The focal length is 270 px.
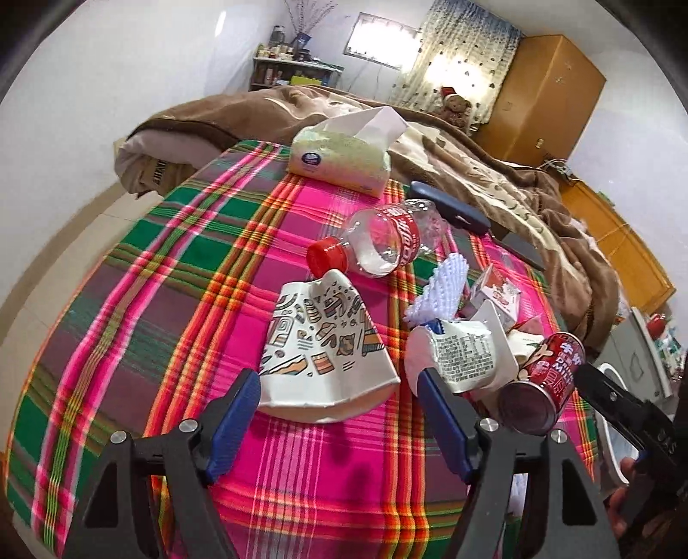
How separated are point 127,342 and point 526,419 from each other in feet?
0.89

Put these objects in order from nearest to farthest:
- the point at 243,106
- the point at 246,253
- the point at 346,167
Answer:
the point at 246,253, the point at 346,167, the point at 243,106

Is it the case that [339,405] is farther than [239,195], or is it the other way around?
[239,195]

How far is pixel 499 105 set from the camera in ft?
5.10

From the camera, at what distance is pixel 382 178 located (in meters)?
0.32

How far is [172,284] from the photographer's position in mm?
168

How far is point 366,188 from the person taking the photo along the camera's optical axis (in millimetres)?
328

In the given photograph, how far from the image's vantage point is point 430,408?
0.313ft

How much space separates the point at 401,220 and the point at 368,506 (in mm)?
204

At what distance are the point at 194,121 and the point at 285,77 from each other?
200.5cm

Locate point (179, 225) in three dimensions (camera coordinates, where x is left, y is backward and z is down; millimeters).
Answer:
(150, -206, -72)

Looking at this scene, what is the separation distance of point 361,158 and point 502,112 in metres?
2.33

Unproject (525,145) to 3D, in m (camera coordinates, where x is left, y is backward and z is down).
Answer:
(-1.388, -1.363, -1.183)

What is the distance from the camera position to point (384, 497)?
12.1cm

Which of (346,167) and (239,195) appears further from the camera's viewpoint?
(346,167)

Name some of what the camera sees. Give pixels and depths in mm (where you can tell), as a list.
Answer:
- plaid blanket [128,280]: 155 mm
- tissue pack [339,158]: 301 mm
- clear bottle [387,240]
- crushed paper cup [323,339]: 144 mm

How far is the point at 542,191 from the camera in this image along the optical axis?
44.88 inches

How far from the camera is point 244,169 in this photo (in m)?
0.30
